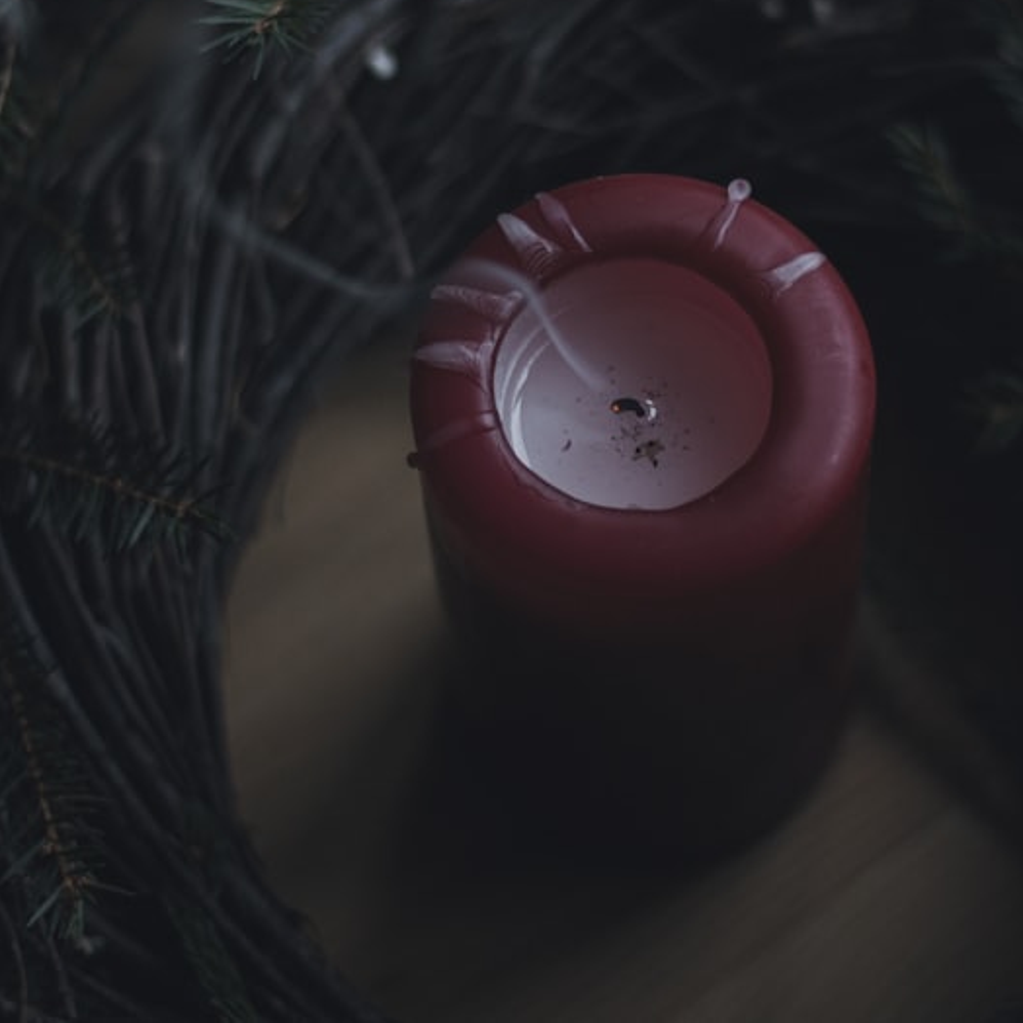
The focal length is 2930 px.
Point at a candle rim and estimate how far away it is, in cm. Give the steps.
Position in the image: (742, 498)
Opposite edges: (434, 514), (852, 299)
Apparent size = √((852 - 434)² + (514 - 299)²) = 470 px
Physical size ≈ 6.8 cm
Distance from the camera = focal length × physical size / apparent size = 2930 × 6.8 / 470 = 42.4 cm
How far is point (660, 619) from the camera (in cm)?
42.1
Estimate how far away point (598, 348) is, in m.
0.444
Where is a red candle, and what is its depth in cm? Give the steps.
Position in the image: (651, 496)
Opposite edges: (621, 180), (680, 842)
Apparent size = √((680 - 621)² + (842 - 180)²) = 665 px
Physical size ≈ 9.9 cm
Distance from the camera = focal length × physical size / apparent size = 2930 × 9.9 / 665 = 43.6 cm
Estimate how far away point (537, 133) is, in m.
0.525
